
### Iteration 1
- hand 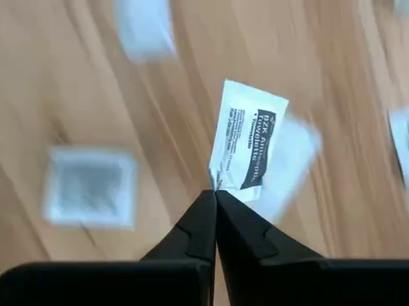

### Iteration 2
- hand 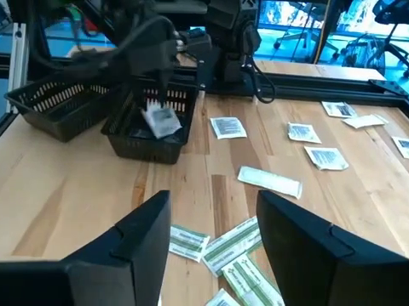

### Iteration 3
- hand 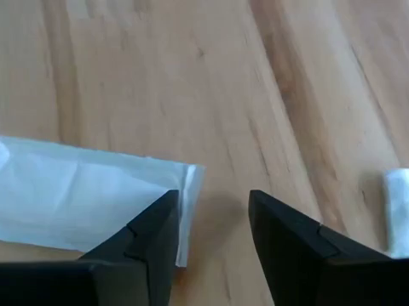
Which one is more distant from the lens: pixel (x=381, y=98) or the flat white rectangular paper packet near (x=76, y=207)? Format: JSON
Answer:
{"value": "pixel (x=381, y=98)"}
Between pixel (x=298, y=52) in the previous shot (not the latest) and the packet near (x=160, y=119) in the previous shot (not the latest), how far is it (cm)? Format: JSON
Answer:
{"value_cm": 274.2}
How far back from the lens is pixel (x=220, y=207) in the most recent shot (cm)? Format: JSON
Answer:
{"value_cm": 11.8}
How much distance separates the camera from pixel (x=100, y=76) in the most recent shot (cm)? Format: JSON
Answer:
{"value_cm": 12.5}
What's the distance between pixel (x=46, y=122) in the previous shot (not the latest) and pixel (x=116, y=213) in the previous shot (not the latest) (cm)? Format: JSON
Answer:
{"value_cm": 17.5}
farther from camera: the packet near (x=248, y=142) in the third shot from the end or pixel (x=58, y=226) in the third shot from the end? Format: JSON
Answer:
{"value": "pixel (x=58, y=226) in the third shot from the end"}
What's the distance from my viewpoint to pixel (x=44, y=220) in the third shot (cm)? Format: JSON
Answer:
{"value_cm": 10.7}
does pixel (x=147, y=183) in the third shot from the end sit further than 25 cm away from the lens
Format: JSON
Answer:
{"value": false}
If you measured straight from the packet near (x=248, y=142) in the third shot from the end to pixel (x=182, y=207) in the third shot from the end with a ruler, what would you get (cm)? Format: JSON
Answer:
{"value_cm": 8.7}
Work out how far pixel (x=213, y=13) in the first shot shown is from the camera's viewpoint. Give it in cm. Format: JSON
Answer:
{"value_cm": 18.1}
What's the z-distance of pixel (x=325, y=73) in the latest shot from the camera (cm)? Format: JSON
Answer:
{"value_cm": 13.9}
